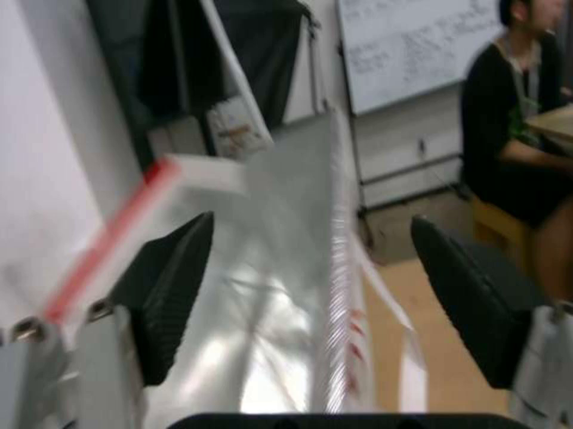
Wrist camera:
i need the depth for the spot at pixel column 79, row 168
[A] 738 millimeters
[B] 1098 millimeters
[A] 738 millimeters
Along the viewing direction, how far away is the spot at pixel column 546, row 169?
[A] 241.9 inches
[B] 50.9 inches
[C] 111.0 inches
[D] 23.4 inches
[B] 50.9 inches
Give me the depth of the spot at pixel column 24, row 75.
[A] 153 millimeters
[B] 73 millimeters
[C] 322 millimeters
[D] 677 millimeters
[D] 677 millimeters
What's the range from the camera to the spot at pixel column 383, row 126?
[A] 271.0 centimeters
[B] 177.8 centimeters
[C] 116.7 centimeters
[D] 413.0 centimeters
[A] 271.0 centimeters
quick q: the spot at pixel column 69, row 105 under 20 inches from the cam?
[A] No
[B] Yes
[A] No
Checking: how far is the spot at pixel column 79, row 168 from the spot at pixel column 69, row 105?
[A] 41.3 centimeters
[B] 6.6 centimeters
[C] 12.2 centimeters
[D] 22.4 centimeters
[C] 12.2 centimeters
